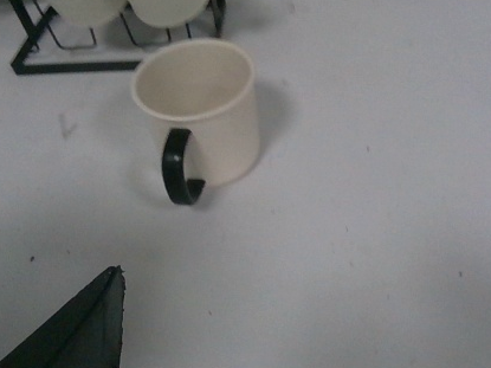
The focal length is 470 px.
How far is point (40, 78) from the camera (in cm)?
51.7
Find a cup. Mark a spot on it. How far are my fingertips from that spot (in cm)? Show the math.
Where the fingertips would meet: pixel (296, 268), depth ≈ 10.0 cm
Cup: pixel (192, 89), depth ≈ 40.5 cm
Forward = object depth - fingertip depth = 40.5 - 10.0 = 30.5 cm
Right of the fingertips ≈ -6.6 cm
Down from the fingertips ≈ -8.6 cm
Distance = sqrt(forward^2 + right^2 + down^2) = sqrt(30.5^2 + (-6.6)^2 + (-8.6)^2) = 32.4 cm
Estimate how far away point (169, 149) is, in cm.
32.3
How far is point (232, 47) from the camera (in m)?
0.368
